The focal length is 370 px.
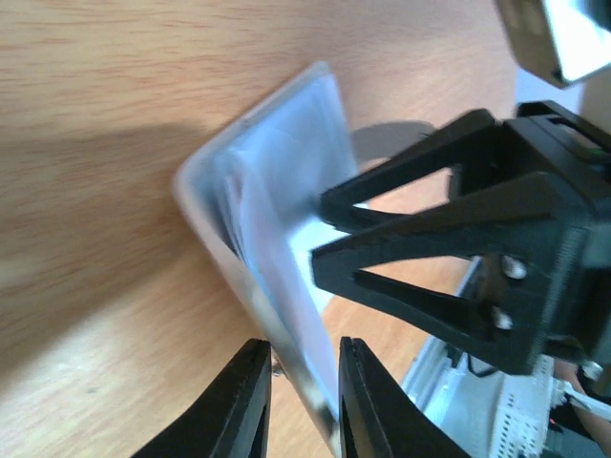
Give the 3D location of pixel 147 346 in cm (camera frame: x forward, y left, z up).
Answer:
(11.6, 4.9, -3.8)

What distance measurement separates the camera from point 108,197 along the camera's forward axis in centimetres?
10.1

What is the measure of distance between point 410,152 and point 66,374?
0.14 m

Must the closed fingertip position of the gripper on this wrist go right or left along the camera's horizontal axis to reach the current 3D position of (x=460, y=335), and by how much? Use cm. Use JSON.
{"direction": "right", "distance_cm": 5.2}

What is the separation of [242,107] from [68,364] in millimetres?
97

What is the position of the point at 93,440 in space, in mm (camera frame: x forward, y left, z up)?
(106, 60, -61)

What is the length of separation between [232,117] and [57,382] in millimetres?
96

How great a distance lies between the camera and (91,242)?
99 mm

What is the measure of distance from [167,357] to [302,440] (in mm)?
111

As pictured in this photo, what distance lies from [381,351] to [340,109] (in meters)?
0.18

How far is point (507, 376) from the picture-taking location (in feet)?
2.64

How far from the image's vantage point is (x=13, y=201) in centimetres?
8.4

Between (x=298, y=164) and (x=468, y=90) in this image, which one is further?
(x=468, y=90)

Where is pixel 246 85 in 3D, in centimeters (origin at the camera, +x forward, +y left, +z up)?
(13.7, 2.0, 5.2)

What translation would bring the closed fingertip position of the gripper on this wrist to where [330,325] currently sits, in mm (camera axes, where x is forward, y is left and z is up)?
(111, -15, -21)

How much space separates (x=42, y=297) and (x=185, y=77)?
0.07 meters

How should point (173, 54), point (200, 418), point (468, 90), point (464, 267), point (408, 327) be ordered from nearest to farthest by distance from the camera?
point (200, 418) → point (173, 54) → point (408, 327) → point (468, 90) → point (464, 267)

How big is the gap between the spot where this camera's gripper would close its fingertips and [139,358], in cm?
5.5

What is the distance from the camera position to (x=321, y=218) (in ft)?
0.57

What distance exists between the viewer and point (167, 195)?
0.380ft

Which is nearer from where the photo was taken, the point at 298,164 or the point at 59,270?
the point at 59,270

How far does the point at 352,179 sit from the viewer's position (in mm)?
159

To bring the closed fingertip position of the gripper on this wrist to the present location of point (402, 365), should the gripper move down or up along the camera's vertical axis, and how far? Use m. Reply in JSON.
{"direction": "down", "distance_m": 0.083}

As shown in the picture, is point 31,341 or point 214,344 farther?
point 214,344

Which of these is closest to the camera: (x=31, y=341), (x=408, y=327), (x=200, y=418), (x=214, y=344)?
(x=200, y=418)

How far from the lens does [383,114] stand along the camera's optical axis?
227mm

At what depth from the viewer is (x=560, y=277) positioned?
0.10 m
